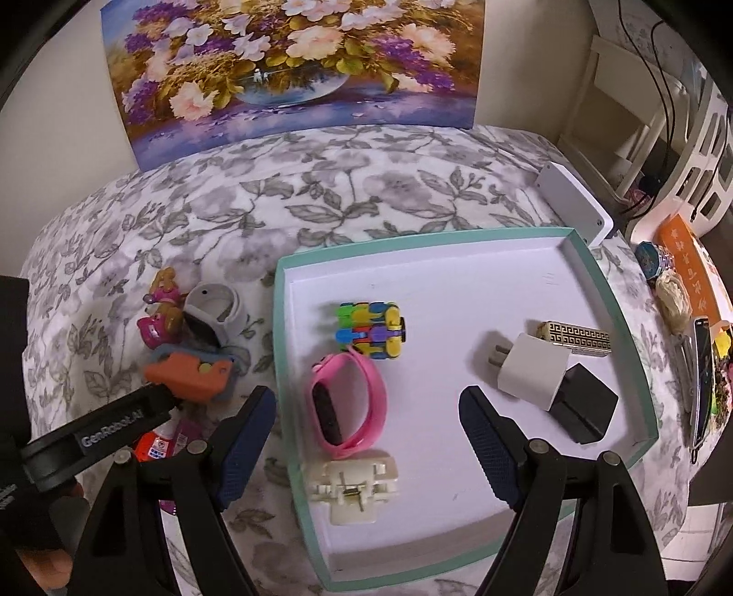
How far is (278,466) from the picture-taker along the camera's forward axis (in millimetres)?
163

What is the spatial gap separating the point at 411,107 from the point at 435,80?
0.198ft

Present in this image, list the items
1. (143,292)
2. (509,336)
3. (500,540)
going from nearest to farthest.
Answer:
(500,540) < (509,336) < (143,292)

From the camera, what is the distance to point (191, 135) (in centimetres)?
32.1

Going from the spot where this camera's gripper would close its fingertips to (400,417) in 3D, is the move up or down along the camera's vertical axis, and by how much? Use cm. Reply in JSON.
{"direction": "down", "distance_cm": 3.1}

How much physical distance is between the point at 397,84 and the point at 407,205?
0.223 metres

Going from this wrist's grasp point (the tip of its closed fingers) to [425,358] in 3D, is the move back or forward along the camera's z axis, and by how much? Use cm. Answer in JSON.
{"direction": "forward", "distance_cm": 6.6}

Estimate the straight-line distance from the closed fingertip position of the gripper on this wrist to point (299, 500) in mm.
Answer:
79

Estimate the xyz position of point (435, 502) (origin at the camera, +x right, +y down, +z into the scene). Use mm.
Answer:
(46, 122, 150)

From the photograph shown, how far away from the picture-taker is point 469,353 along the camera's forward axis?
196 mm

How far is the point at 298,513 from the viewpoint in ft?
0.420

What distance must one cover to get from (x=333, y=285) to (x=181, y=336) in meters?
0.137

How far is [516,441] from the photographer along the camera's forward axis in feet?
0.235

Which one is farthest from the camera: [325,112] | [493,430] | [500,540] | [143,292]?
[325,112]

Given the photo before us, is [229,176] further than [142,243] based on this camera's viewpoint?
Yes

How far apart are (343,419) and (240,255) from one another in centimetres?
17.3

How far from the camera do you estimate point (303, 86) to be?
29.7 cm

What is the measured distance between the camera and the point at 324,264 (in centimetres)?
21.7

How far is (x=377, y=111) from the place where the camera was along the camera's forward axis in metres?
0.339

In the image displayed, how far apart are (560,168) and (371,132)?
0.866 ft

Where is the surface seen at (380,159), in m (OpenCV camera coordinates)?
(0.018, -0.188, 0.302)

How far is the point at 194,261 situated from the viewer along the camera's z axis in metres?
0.240

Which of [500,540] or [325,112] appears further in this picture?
[325,112]

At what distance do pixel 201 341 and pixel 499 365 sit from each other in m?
0.233

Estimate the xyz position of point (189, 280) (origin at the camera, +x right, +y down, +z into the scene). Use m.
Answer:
(-0.168, -0.033, 0.230)

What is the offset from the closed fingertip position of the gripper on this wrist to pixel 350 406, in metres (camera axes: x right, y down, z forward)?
(-0.011, 0.024, 0.051)

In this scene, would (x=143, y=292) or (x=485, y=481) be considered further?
(x=143, y=292)
